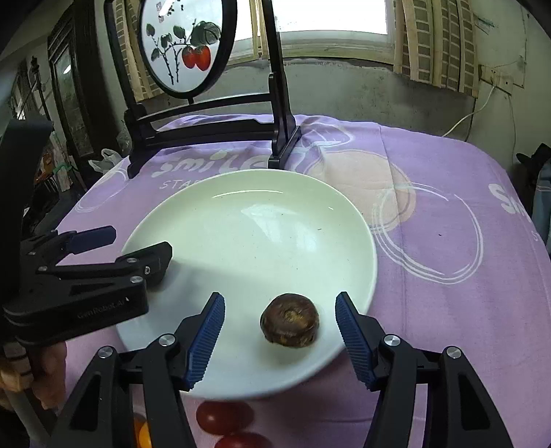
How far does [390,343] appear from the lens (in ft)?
0.226

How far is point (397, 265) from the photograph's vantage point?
0.188 m

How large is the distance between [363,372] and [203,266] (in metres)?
0.186

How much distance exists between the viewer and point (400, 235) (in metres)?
0.211

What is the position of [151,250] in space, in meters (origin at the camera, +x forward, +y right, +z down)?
(0.203, -0.126, 0.025)

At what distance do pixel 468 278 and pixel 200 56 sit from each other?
45.3 centimetres

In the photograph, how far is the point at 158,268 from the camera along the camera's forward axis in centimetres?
19.6

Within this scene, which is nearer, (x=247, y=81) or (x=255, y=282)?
(x=255, y=282)

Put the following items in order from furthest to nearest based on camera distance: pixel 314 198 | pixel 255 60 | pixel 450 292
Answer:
pixel 255 60, pixel 314 198, pixel 450 292

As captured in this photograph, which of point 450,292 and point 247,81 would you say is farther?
point 247,81

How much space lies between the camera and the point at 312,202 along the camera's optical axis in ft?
0.812

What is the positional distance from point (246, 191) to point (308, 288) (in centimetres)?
14.9

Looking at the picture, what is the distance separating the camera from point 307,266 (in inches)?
8.00

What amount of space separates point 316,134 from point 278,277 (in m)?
0.308

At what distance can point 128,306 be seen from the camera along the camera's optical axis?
93 mm

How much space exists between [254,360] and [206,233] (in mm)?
152

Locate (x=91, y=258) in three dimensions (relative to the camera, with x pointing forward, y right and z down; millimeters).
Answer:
(254, -281, 46)

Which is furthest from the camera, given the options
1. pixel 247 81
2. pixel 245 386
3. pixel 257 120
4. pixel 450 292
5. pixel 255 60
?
pixel 247 81

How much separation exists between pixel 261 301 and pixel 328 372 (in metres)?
0.082

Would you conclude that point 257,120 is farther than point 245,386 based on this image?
Yes

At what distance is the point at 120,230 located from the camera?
285 mm

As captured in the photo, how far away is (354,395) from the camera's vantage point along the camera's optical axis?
12.1 centimetres

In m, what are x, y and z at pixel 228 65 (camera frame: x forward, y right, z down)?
(0.821, -0.213, -0.720)
